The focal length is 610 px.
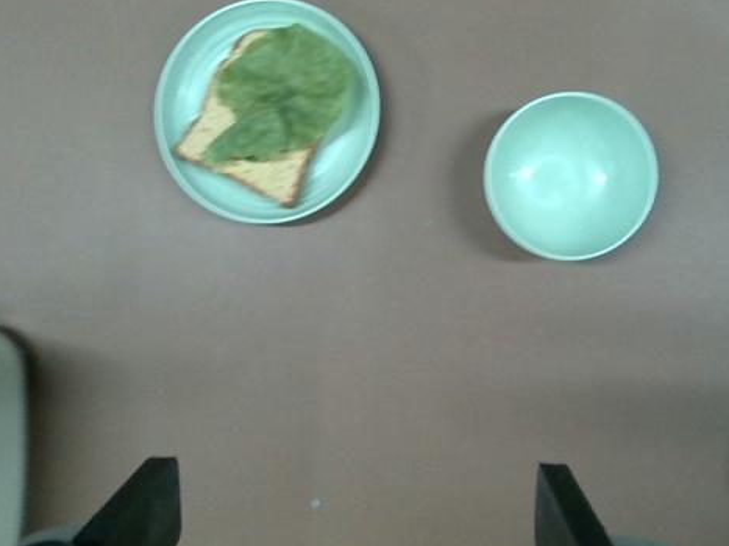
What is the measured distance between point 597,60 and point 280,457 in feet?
1.498

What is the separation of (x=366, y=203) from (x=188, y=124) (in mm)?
176

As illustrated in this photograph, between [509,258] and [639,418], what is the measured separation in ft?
0.596

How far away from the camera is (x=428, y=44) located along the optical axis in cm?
53.7

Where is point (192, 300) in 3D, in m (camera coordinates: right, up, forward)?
(-0.157, -0.025, 0.567)

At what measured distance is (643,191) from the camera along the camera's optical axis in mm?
474

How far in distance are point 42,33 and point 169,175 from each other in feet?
0.600

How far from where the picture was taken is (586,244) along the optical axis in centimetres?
49.8

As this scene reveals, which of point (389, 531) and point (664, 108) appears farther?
point (389, 531)

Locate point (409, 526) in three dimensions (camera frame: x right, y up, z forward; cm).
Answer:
(4.1, -22.9, 54.6)

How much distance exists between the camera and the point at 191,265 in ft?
1.859

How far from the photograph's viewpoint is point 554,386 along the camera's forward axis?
529mm

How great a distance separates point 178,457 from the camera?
1.873ft

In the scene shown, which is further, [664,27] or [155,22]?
[155,22]

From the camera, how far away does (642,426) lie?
1.705ft

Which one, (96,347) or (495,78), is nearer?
(495,78)

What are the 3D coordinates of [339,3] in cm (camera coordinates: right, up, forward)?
(-2.2, 24.4, 54.6)

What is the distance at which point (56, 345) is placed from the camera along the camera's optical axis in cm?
58.4

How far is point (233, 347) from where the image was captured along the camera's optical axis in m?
0.563

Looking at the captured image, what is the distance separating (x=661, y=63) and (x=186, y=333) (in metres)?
0.490

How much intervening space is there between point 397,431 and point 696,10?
45.7 cm
